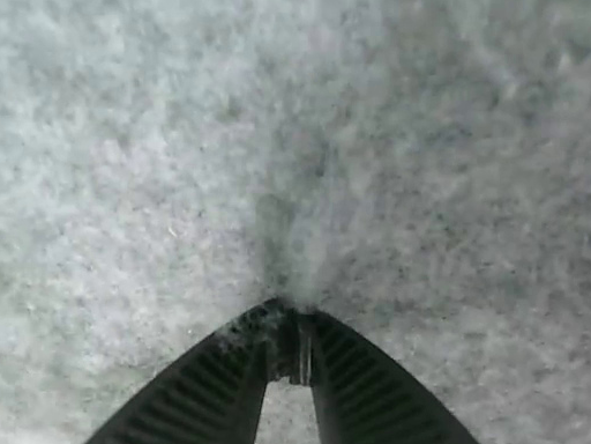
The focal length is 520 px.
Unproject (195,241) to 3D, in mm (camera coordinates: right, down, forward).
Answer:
(-21, 4, 114)

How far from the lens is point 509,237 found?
0.347ft

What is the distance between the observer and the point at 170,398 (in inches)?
3.69

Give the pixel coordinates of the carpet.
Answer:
[298,91]

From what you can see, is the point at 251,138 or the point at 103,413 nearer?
the point at 251,138

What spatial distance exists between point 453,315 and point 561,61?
5.6 cm

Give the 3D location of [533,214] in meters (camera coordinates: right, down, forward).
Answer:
(0.049, -0.002, 0.103)

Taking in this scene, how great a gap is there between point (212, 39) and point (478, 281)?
7.3 cm

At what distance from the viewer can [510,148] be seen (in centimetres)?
9.9

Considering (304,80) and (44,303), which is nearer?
(304,80)

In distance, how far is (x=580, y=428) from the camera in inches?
4.79

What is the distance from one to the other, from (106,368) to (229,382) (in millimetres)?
45

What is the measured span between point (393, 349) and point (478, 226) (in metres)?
0.035

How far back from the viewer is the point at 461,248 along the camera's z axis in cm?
10.7

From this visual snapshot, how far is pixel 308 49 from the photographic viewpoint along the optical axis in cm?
9.7

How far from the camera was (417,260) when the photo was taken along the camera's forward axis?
110 mm

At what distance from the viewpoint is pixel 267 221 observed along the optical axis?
0.111 metres

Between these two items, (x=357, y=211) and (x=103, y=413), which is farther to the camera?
(x=103, y=413)
